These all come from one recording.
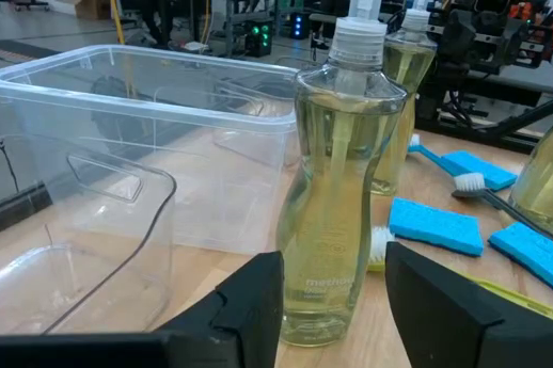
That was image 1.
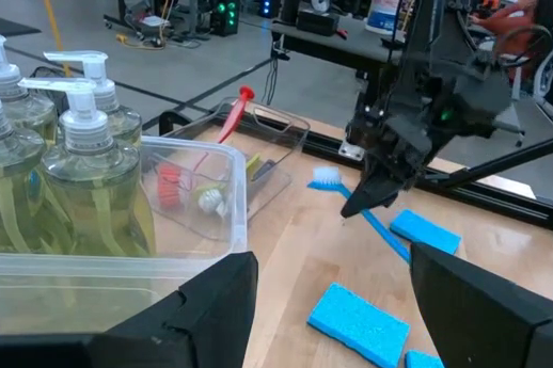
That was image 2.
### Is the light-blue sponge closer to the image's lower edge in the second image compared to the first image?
Yes

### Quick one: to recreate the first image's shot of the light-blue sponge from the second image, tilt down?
Yes

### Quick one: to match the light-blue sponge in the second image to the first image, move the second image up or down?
Up

